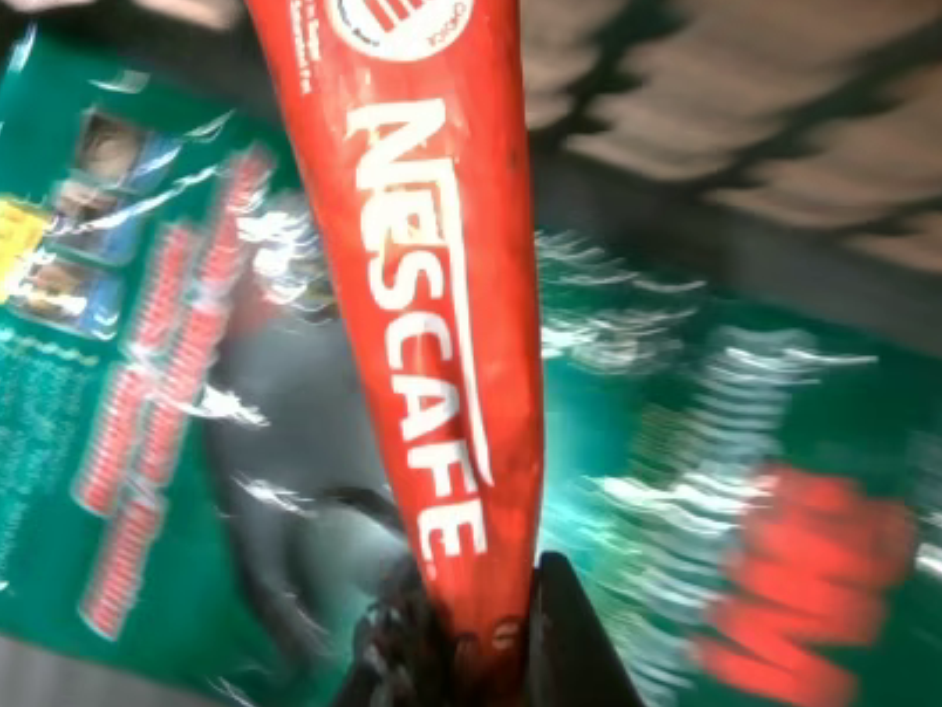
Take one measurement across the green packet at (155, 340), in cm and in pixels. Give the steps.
Physical span ≈ 13.5 cm
Edge pixels: (76, 657), (214, 105)
Span in pixels = √((214 − 76)² + (657 − 105)²) = 569 px
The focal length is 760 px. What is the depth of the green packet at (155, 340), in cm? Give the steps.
Distance from the camera = focal length × physical span ÷ span in pixels = 760 × 13.5 ÷ 569 = 18.0 cm
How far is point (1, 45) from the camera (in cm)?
17.1
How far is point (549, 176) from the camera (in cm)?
17.5
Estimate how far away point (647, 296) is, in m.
0.181
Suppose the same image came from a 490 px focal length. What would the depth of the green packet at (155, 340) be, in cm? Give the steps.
Distance from the camera = focal length × physical span ÷ span in pixels = 490 × 13.5 ÷ 569 = 11.6 cm
